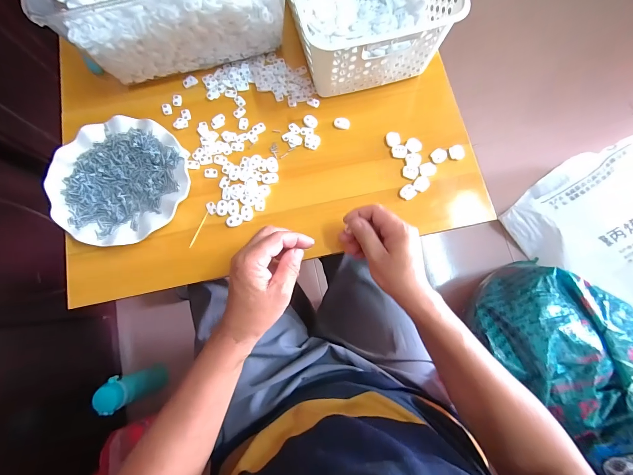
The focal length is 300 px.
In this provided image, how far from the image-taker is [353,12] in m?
0.436

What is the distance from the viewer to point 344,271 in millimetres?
502

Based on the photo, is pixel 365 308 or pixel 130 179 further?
pixel 365 308

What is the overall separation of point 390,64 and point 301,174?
19.5 cm

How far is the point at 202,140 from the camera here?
445 millimetres

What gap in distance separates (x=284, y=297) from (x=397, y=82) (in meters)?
0.382

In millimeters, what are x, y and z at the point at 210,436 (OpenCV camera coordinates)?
(-115, 215, 323)

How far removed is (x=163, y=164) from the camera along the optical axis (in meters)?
0.418

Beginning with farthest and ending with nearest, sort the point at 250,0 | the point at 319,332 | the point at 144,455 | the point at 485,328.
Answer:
the point at 485,328, the point at 319,332, the point at 250,0, the point at 144,455

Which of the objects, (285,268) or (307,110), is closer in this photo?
(285,268)

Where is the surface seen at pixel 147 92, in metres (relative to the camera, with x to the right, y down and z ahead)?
(-0.293, -0.252, 0.518)

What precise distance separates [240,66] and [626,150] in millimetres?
1058

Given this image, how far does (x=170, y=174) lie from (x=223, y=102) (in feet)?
0.465

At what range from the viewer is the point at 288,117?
455mm

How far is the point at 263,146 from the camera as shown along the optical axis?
444mm

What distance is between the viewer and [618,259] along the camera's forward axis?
2.725ft

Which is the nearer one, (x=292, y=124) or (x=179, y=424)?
(x=179, y=424)

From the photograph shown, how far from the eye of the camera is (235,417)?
422mm

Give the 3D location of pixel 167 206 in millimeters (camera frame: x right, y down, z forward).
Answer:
(-207, -43, 414)

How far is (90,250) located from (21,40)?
2.012ft

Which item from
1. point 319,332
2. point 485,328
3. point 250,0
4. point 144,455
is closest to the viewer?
point 144,455

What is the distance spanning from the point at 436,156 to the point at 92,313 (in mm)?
871

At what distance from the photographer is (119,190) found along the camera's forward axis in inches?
16.48
